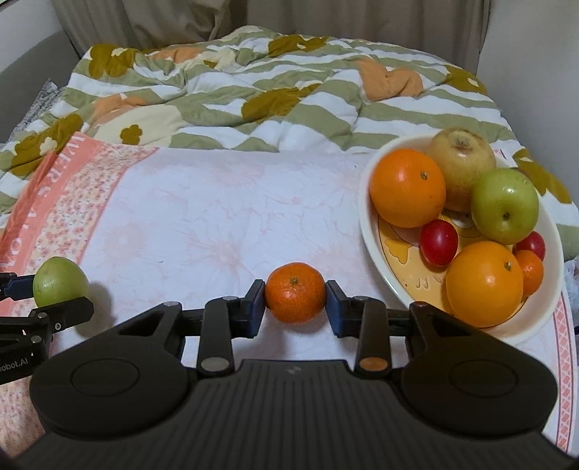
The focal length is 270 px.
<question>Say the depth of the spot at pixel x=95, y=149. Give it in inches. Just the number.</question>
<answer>12.8</answer>
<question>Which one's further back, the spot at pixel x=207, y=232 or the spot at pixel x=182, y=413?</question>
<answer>spot at pixel x=207, y=232</answer>
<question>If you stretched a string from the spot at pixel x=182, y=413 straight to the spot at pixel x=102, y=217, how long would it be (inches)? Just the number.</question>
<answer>10.6</answer>
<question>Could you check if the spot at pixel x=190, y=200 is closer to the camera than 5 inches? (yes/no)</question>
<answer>No.</answer>
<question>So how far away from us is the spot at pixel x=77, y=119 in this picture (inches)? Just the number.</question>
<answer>25.7</answer>
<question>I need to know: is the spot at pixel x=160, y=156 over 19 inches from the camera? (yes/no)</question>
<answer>No.</answer>
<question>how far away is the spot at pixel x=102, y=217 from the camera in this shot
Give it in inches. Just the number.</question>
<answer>9.2</answer>
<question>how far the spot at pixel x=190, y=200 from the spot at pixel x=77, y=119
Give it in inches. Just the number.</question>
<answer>32.9</answer>
